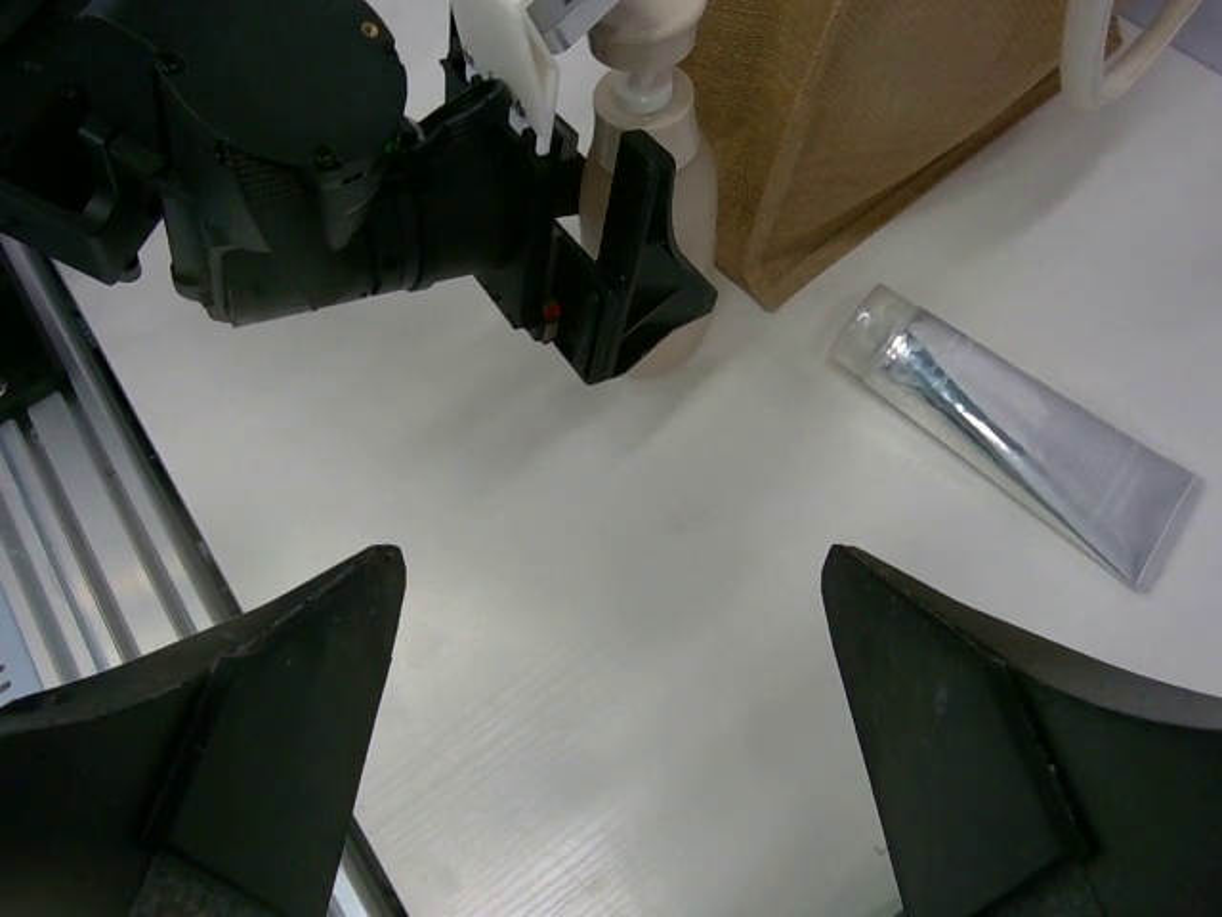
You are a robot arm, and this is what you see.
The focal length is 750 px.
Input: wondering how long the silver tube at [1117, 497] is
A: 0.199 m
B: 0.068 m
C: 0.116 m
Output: A
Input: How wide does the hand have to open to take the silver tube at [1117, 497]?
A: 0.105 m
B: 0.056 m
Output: B
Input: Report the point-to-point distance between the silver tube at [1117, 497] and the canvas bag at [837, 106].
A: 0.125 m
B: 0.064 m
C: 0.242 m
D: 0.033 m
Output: C
